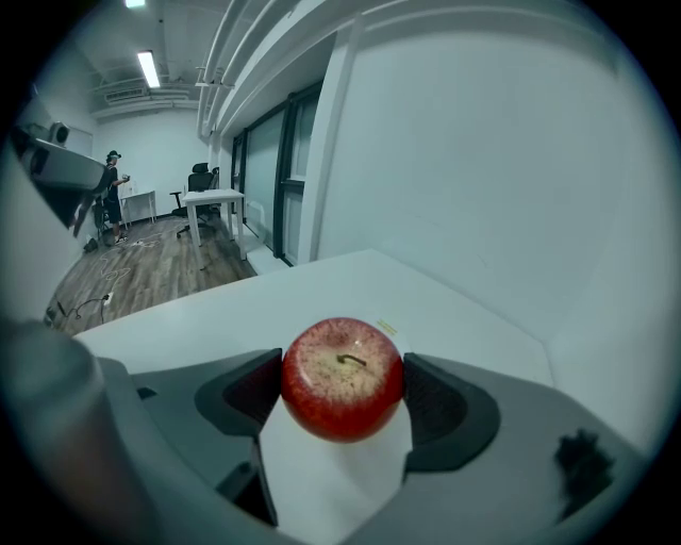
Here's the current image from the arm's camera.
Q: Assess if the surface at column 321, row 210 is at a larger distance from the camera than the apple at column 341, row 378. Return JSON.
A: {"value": true}
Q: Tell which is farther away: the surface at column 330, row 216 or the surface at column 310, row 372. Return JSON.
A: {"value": "surface at column 330, row 216"}
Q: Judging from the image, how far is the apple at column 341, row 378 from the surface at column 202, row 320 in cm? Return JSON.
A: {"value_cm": 23.1}
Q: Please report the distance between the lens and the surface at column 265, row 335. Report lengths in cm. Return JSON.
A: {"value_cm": 19.2}
